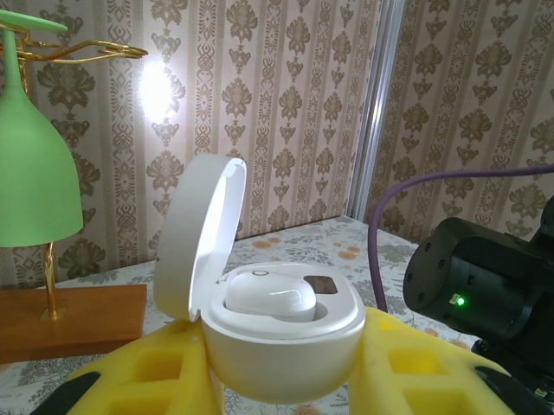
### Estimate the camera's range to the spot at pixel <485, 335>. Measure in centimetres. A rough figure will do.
22

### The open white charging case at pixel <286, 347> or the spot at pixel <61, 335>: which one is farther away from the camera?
spot at pixel <61, 335>

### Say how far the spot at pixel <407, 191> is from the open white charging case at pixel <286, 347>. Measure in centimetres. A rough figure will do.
89

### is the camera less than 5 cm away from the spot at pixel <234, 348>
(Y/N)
N

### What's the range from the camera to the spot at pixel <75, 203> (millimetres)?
298

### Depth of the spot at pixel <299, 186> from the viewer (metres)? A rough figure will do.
0.83

